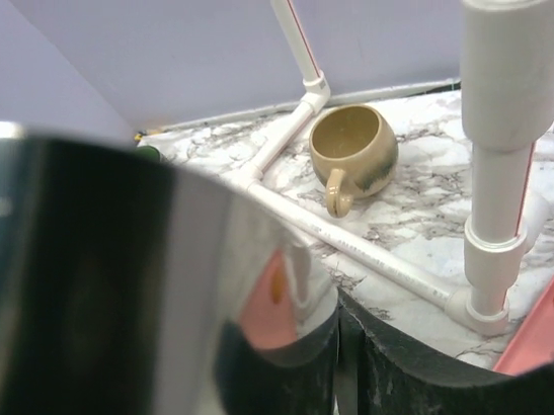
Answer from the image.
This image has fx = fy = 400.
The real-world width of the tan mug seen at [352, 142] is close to 9.6 cm.
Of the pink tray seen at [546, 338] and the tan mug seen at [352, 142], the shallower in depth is the pink tray.
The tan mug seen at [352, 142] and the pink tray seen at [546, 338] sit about 29.3 cm from each other.
